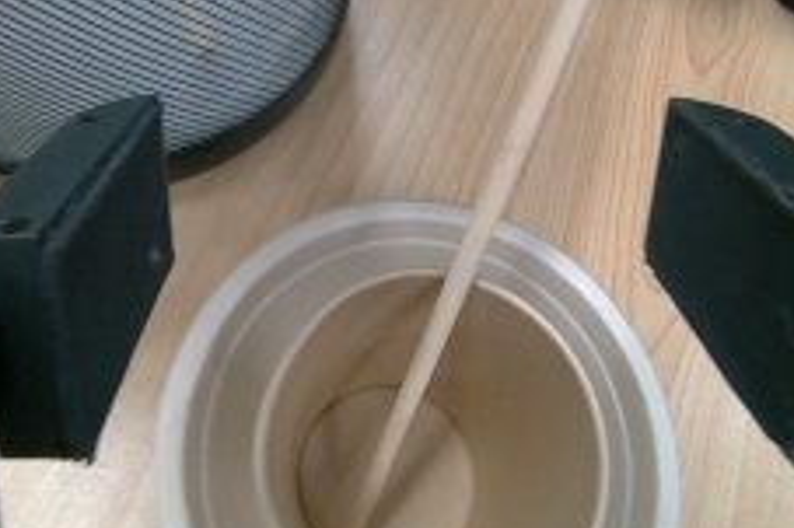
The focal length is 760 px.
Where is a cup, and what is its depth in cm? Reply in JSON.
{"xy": [536, 480], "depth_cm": 20.1}
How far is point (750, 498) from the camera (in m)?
0.234
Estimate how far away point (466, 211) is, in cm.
22.1
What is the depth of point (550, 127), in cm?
29.2
